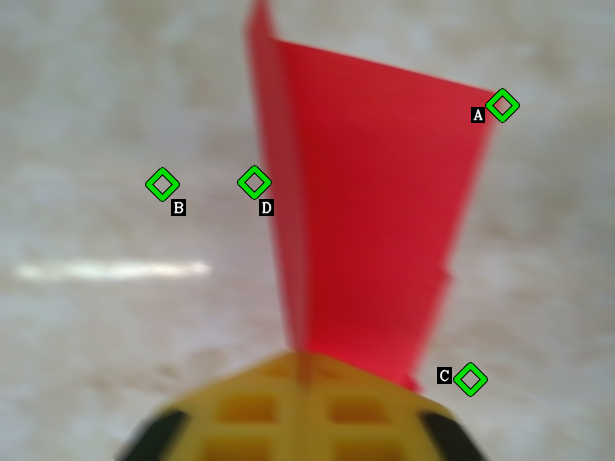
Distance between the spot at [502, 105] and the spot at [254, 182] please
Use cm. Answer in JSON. {"estimate_cm": 17.9}
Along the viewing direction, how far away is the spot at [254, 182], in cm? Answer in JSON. {"estimate_cm": 22.6}
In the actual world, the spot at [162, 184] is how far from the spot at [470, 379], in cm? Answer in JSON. {"estimate_cm": 23.3}
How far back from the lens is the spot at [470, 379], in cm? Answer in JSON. {"estimate_cm": 25.2}
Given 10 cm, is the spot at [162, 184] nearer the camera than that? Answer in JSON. {"estimate": false}
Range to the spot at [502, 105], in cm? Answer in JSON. {"estimate_cm": 25.8}
